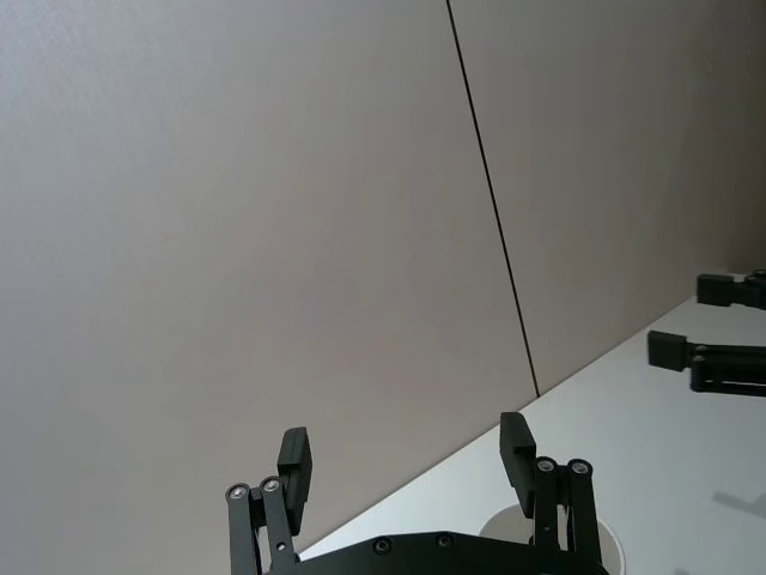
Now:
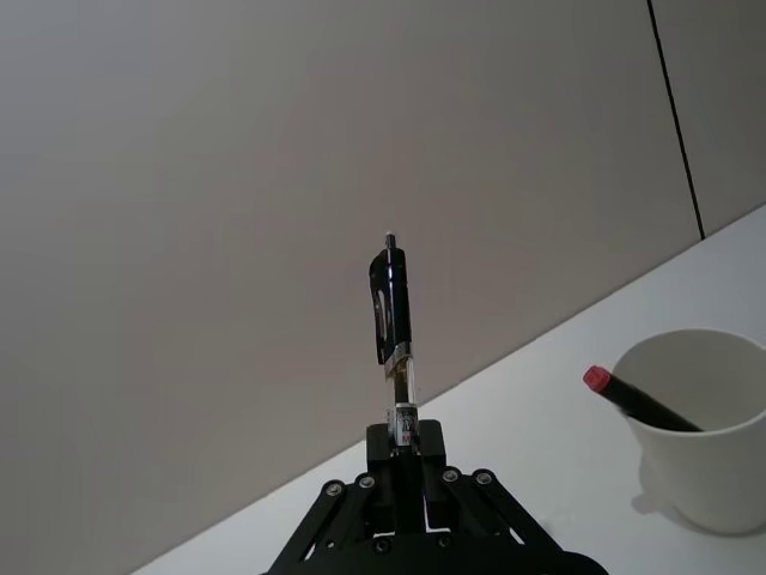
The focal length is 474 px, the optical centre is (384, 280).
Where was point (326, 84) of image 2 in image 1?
[199, 223]
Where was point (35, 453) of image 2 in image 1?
out of view
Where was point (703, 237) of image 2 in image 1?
[538, 395]
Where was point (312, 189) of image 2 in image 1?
[168, 328]
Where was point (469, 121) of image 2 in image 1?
[340, 275]
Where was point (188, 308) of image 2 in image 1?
out of view
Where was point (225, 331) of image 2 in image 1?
[19, 495]
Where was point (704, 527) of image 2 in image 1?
out of view
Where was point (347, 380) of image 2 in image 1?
[177, 552]
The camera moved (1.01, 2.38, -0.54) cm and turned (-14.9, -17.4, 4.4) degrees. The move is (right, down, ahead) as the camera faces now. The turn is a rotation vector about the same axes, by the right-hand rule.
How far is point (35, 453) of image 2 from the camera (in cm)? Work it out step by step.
In image 1: out of view, so can't triangulate
Estimated depth ≈ 46.7 cm
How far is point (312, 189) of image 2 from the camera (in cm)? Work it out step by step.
In image 1: (168, 328)
Lens distortion: small
With the camera's turn undone = (168, 328) rotated by (14.9, 17.4, -4.4) degrees = (324, 214)
Shift in y = 214 - 189 = 25 px
Pixels from centre = 214 - 280 = -66 px
Depth = (focal length * move down - pixels from centre * move ahead) / shift = (474 * 2.38 - (-66) * (-0.54)) / 25 = (1128.12 - 35.64) / 25 = 1092.48 / 25 = 43.7 cm
